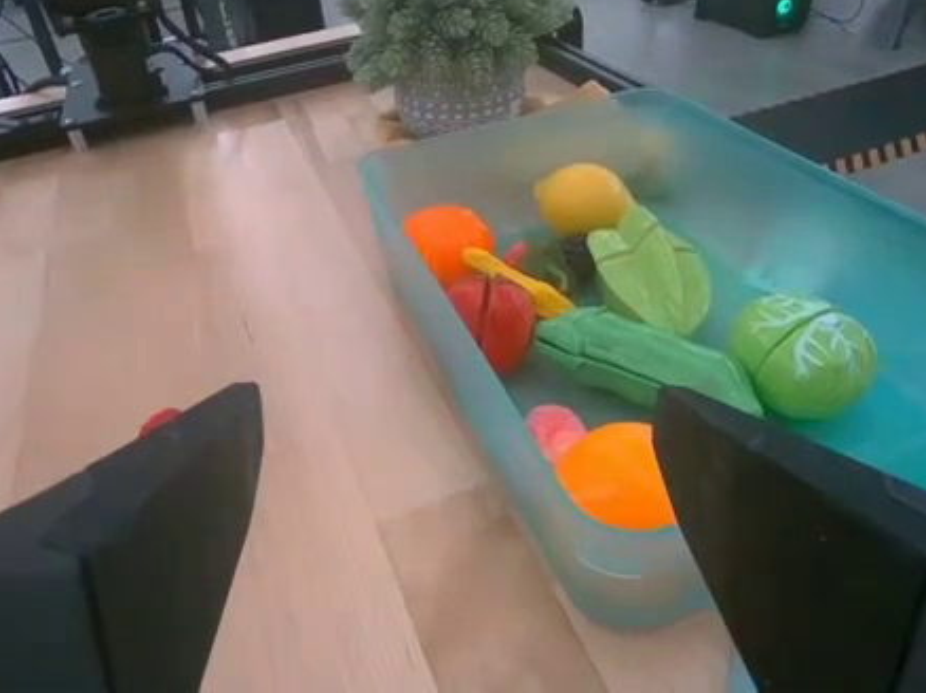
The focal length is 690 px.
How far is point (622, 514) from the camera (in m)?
0.208
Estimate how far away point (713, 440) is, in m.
0.090
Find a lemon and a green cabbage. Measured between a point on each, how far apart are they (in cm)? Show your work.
Lemon: at (582, 199), depth ≈ 36.9 cm
Green cabbage: at (802, 356), depth ≈ 25.2 cm
Offset in the image plane ≈ 9.2 cm
Depth offset = 36.9 - 25.2 = 11.7 cm
Distance = √(offset in the image plane² + depth offset²) = √(9.2² + 11.7²) = 14.9 cm
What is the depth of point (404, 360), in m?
0.337
